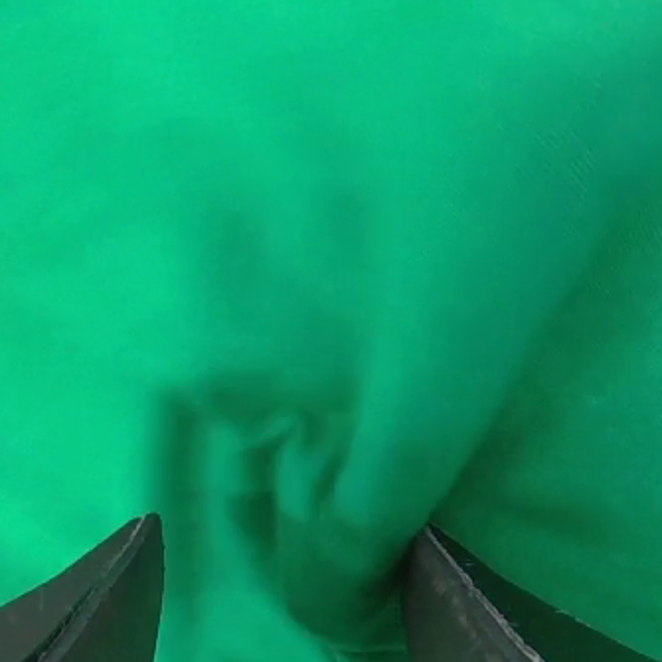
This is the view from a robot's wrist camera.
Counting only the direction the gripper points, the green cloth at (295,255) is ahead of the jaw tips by 3.3cm.
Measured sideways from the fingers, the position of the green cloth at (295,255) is 0.3cm right.
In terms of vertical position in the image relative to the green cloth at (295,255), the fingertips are further down.
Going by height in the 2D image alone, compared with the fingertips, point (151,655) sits lower.
